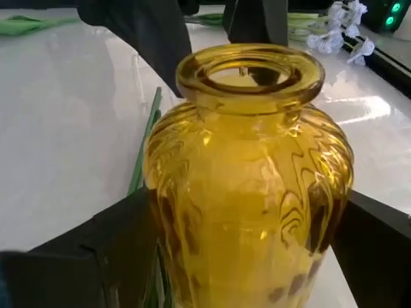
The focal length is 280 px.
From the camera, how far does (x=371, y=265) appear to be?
0.245ft

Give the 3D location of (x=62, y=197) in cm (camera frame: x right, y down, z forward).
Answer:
(-9.7, 2.9, 19.0)

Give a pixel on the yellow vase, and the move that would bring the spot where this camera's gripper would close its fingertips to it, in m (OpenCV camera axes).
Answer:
[250, 171], offset (0.001, -0.014, -0.027)

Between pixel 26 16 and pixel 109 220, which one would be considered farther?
pixel 26 16

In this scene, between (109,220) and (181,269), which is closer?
(109,220)

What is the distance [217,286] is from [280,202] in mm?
39

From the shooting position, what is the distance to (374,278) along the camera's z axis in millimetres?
74

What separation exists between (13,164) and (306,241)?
21.5 cm

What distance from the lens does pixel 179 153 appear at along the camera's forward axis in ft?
0.296

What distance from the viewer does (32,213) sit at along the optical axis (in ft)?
0.592

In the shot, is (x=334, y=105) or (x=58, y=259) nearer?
(x=58, y=259)

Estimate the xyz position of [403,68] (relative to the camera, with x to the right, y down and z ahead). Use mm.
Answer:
(207, -90, 287)

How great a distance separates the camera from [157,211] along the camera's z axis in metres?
0.093

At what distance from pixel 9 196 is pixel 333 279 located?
21.2cm

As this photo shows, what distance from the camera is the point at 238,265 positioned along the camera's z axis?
0.292 ft

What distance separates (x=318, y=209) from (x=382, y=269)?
22mm

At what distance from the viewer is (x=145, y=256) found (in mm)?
89

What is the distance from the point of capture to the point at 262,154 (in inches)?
3.28
